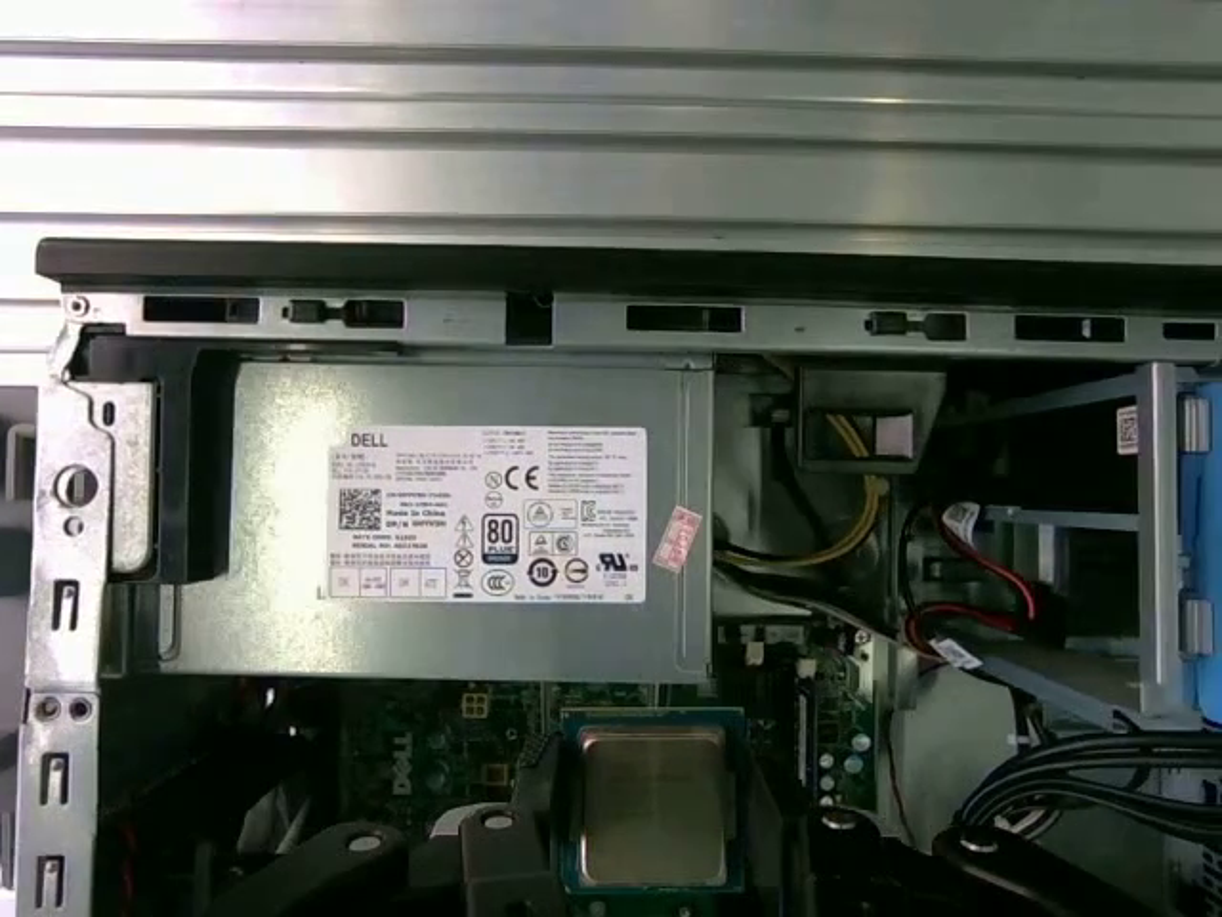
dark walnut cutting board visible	No
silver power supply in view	Yes
